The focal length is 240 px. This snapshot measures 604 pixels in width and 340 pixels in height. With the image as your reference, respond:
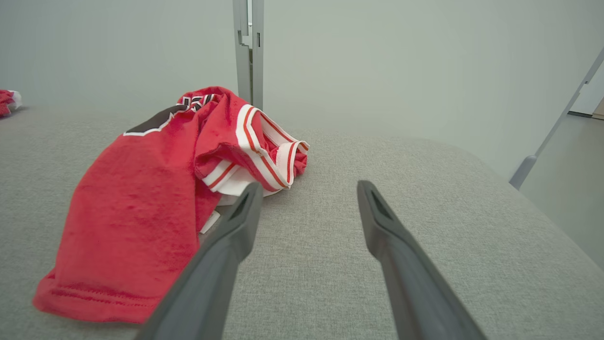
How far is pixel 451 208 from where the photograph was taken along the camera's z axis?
299mm

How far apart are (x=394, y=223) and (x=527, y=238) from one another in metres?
0.309

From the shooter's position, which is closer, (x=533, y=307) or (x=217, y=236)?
(x=217, y=236)

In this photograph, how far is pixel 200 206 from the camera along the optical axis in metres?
0.209

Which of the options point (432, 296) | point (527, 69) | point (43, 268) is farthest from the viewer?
point (527, 69)

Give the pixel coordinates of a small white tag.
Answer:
[212,221]

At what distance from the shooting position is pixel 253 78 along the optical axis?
0.718 meters

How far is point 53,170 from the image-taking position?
27.5cm

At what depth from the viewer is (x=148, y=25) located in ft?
2.120

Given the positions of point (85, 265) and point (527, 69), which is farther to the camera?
point (527, 69)

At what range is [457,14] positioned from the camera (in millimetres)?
601

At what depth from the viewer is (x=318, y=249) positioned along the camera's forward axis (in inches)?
8.91

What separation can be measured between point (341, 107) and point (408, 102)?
0.670ft

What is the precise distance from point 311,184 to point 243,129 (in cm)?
11.9

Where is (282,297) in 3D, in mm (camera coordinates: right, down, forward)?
(-16, 102, 189)

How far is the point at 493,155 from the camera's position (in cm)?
82.0

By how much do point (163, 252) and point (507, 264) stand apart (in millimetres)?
325

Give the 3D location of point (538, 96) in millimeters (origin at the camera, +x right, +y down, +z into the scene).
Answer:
(724, -225, 701)
